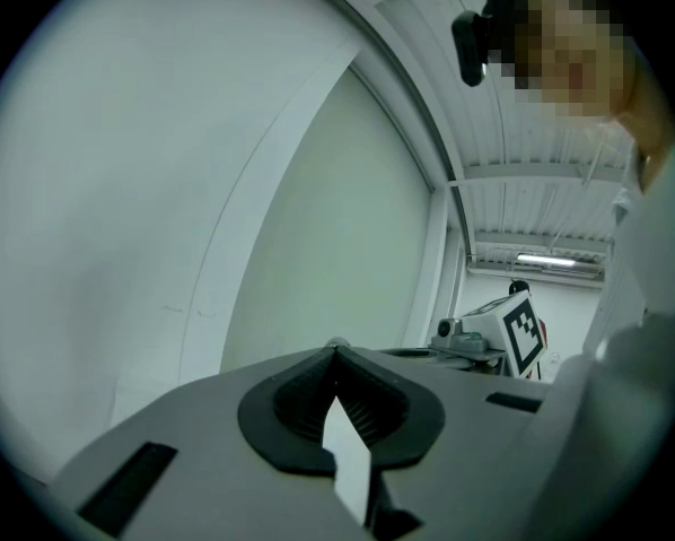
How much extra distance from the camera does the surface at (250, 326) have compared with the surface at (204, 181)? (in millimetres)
232 millimetres

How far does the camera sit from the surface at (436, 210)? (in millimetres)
1634 millimetres

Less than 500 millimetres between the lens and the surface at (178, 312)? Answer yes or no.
yes

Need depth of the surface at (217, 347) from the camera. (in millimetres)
324 millimetres

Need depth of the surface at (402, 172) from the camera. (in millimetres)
1180 millimetres

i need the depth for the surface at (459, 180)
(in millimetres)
1524 millimetres

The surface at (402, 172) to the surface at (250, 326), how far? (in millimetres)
1415 millimetres

